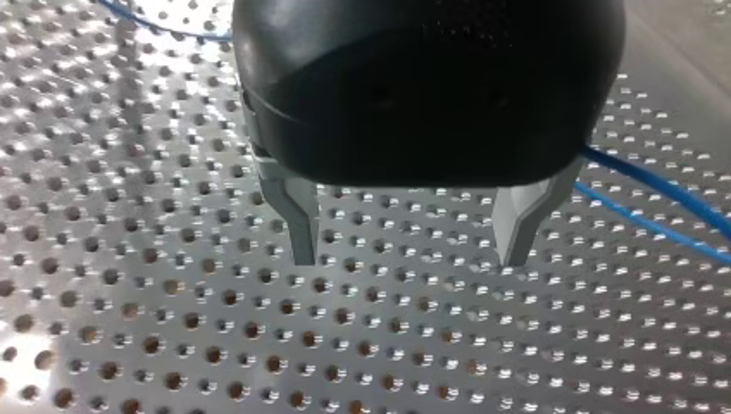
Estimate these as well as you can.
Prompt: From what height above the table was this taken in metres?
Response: 0.258

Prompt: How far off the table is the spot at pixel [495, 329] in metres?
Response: 0.000

